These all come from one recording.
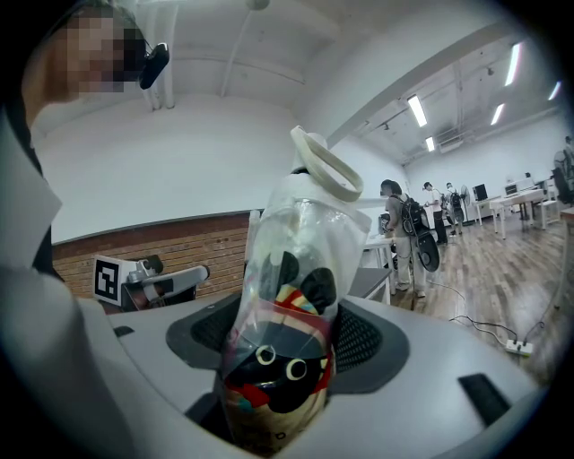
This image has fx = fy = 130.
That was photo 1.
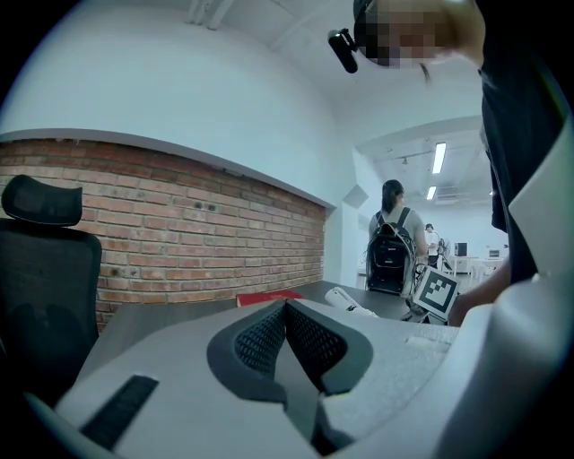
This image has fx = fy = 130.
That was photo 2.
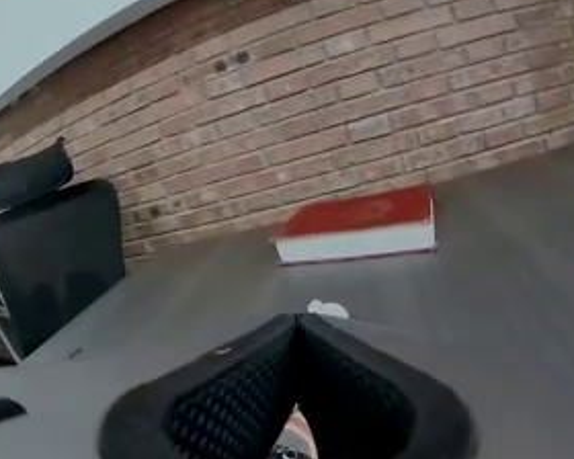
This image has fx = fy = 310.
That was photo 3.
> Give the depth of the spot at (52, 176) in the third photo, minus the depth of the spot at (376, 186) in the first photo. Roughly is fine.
-1.8 m
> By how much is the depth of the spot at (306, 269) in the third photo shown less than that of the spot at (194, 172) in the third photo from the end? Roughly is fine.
0.5 m
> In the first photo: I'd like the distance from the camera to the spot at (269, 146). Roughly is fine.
1.5 m
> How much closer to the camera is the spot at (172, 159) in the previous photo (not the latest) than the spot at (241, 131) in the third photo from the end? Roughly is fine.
0.8 m
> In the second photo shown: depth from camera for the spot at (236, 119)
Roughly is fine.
0.6 m
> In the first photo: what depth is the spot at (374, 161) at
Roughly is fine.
2.8 m
